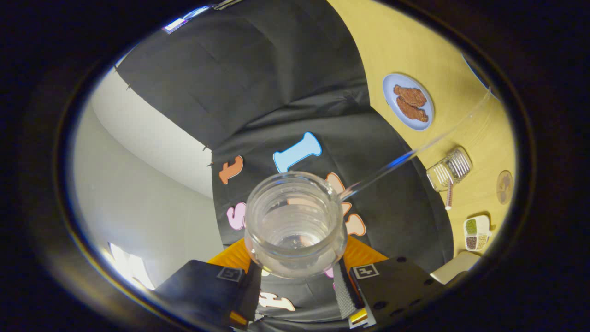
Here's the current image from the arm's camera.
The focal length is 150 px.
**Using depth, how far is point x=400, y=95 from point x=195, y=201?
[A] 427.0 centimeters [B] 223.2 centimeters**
[B] 223.2 centimeters

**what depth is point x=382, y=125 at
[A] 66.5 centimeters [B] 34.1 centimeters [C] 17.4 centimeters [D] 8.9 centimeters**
[A] 66.5 centimeters

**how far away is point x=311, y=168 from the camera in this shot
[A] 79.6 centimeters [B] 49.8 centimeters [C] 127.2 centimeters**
[A] 79.6 centimeters

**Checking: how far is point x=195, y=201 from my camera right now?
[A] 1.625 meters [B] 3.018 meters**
[A] 1.625 meters

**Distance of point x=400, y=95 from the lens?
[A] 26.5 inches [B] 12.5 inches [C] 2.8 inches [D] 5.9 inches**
[B] 12.5 inches

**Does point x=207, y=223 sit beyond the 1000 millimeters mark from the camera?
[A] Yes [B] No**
[A] Yes

